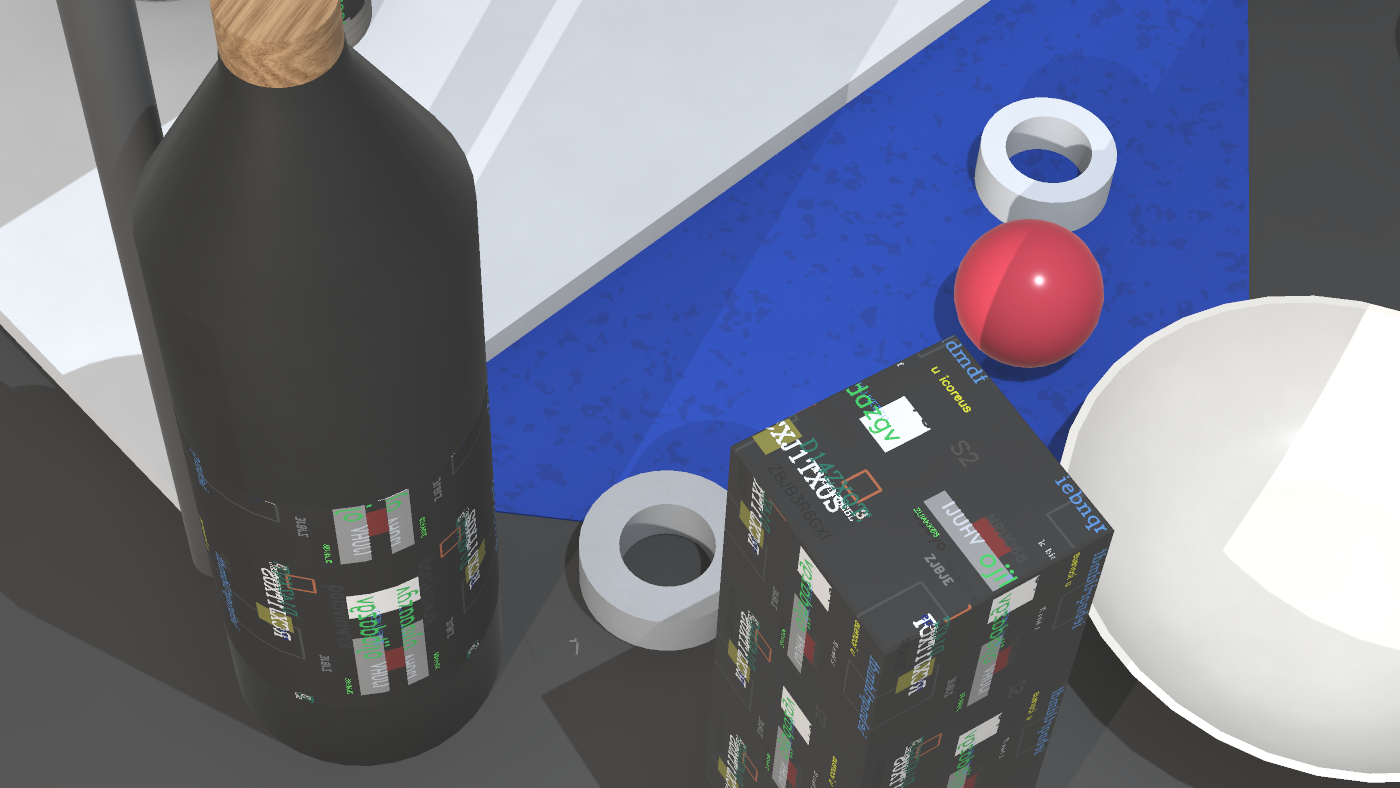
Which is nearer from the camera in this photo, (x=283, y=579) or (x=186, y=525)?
(x=283, y=579)

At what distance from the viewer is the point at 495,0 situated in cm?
101.6

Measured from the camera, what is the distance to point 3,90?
98.3cm

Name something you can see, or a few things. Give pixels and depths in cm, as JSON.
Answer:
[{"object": "ball", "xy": [1028, 293], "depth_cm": 90.1}]

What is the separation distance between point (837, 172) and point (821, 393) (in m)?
0.101

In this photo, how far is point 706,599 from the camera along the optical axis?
0.861 m

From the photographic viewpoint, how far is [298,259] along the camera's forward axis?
64.3 centimetres

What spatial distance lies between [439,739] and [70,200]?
0.836 ft

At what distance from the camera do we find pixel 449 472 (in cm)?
73.3

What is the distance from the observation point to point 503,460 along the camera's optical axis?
2.991ft

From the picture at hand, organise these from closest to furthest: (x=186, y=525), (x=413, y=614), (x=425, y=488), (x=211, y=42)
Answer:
(x=425, y=488) → (x=413, y=614) → (x=186, y=525) → (x=211, y=42)

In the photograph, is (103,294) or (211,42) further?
(211,42)

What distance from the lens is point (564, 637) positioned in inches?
34.42

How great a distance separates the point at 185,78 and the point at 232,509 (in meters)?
0.304

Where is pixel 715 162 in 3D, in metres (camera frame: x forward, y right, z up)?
(0.974, 0.006, 0.085)

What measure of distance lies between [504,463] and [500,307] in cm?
5.9

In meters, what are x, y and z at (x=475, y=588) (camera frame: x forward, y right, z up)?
(0.798, -0.068, -0.059)

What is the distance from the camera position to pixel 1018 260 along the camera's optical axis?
0.904m
